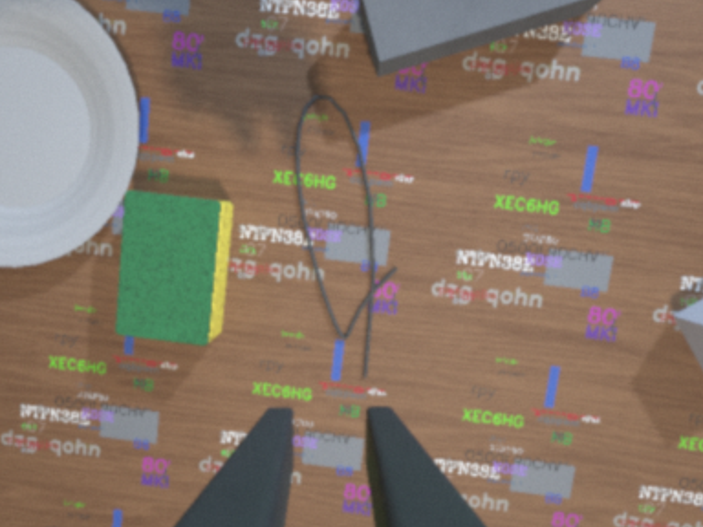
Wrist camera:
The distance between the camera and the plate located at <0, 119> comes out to 0.345 m.
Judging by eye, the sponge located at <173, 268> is 0.323 m from the camera.
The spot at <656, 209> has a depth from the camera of 0.352 m.
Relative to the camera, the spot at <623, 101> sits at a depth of 0.344 m.
